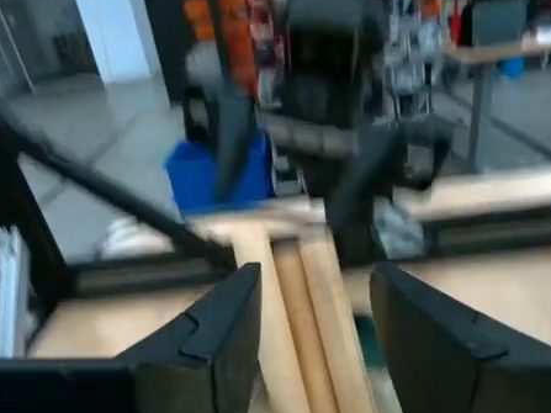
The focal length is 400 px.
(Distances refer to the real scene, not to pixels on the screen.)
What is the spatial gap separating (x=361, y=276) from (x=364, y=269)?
0.033 feet

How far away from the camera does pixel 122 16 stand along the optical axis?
4.704 metres

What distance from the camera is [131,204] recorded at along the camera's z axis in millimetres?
419

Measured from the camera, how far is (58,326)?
0.451 meters

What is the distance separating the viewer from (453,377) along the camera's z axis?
0.213 feet

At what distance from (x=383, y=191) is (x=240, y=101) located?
0.109 metres

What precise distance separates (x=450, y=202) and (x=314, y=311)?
1.403ft

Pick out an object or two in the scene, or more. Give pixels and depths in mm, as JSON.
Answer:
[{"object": "light wooden handles", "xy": [292, 306], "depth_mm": 186}]

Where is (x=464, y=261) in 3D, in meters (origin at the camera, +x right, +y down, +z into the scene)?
(0.211, 0.062, 0.445)

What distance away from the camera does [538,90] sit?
141.07 inches

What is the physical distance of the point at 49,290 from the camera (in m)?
0.470

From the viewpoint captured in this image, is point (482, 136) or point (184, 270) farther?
point (482, 136)

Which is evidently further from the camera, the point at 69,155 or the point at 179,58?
the point at 179,58

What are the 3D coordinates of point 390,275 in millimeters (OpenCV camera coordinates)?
(27, 16, 94)

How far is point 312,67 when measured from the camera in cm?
25.7

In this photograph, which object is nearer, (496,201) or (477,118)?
(496,201)

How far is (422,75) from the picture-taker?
1.923m

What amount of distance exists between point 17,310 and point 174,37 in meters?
4.249
